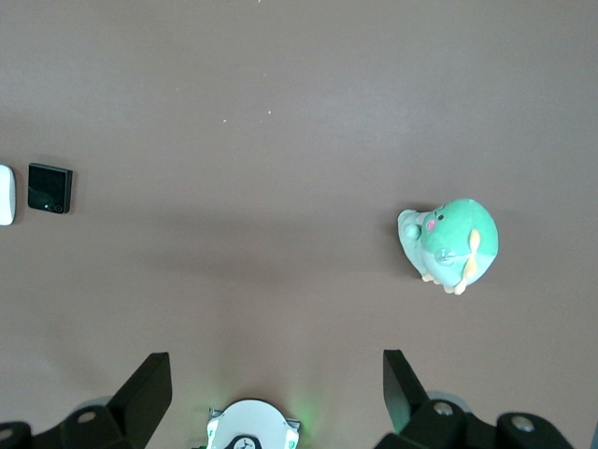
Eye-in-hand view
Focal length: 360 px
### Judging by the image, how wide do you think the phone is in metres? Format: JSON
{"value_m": 0.078}

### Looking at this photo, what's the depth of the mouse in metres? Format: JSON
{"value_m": 0.658}

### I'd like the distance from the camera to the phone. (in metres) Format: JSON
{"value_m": 0.661}

